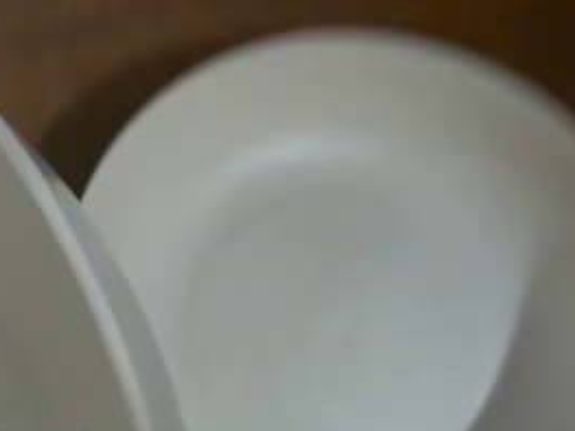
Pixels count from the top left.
- Given 0.1 m, is the spot at (75, 47) nearer the camera than that? Reply YES or NO.
- NO
- What depth would a depth sensor at the camera report for the spot at (372, 47)?
- approximately 0.284 m
- Compute the depth of the spot at (538, 228) in camera coordinates.
- approximately 0.291 m
- Estimate the camera's range to the spot at (501, 156).
- approximately 0.294 m
- How far is the spot at (224, 211) from me, looking through this camera?
- approximately 0.293 m
- Can you tell how far the spot at (291, 165) is from the camera?
- approximately 0.304 m
- Compute the depth of the spot at (158, 305) in camera coordinates.
- approximately 0.271 m
- How far are the spot at (75, 47) and the spot at (538, 228) from each other?
- approximately 0.212 m
